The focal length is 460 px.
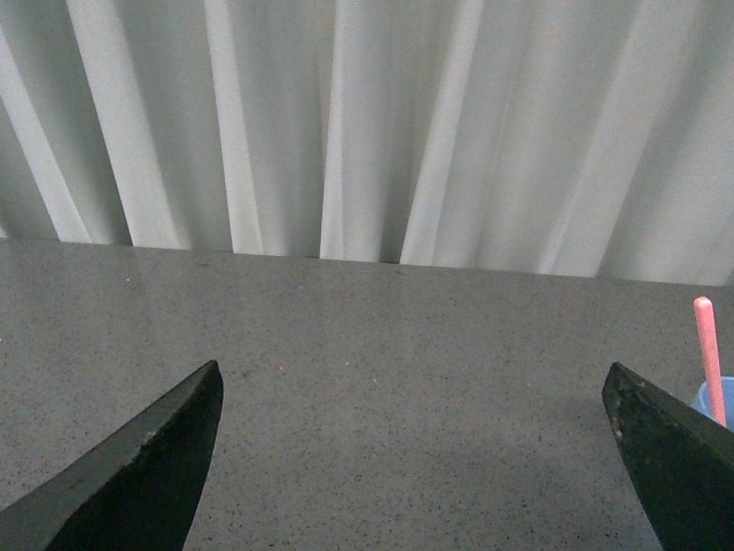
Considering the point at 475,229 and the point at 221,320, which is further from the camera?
the point at 475,229

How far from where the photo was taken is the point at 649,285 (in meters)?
0.65

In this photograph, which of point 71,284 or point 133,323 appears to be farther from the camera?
point 71,284

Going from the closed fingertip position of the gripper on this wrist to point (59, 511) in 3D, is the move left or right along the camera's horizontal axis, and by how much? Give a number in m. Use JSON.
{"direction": "left", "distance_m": 0.049}

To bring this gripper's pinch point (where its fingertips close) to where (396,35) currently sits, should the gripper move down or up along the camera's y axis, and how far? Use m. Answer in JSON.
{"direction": "up", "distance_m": 0.299}

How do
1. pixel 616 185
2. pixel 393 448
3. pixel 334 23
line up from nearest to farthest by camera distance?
pixel 393 448 → pixel 334 23 → pixel 616 185

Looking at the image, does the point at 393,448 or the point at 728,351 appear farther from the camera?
the point at 728,351

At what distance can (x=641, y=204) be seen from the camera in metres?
0.63

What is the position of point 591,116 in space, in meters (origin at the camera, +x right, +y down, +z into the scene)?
(0.273, -0.201, 0.552)

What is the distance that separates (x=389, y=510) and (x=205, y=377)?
31.1 cm

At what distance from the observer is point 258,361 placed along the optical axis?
49.3 centimetres

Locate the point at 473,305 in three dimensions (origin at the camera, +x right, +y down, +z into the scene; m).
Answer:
(0.139, 0.031, 0.598)

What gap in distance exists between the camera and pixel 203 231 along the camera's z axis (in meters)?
0.70

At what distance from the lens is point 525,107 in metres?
0.56

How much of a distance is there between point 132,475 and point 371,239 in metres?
0.60

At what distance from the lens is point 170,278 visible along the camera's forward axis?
62.8cm

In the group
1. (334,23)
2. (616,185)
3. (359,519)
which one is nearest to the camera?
(359,519)

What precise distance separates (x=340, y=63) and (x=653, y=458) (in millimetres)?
499

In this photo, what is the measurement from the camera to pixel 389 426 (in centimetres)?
42.3

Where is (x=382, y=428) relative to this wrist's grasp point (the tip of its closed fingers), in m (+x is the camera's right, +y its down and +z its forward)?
(0.006, 0.114, 0.320)

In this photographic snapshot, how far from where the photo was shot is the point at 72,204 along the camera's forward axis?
2.146ft

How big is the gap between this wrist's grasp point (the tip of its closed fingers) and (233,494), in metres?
0.32

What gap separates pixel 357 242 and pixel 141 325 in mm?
300

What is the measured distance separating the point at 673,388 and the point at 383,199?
401 millimetres

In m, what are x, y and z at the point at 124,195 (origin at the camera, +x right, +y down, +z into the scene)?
(-0.344, -0.123, 0.646)

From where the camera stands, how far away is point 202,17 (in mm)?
528

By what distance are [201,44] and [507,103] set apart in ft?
1.23
